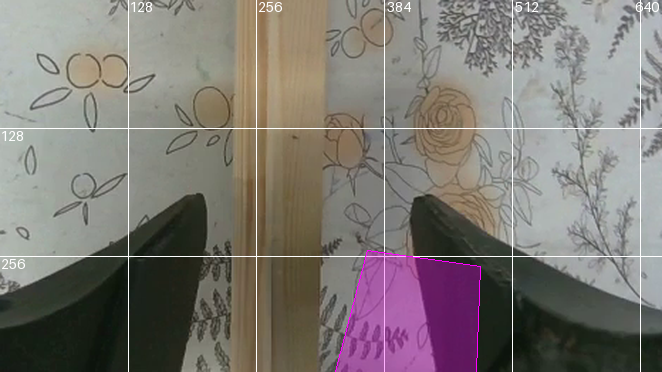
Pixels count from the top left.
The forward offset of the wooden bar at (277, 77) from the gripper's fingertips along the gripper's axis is 1 centimetre.
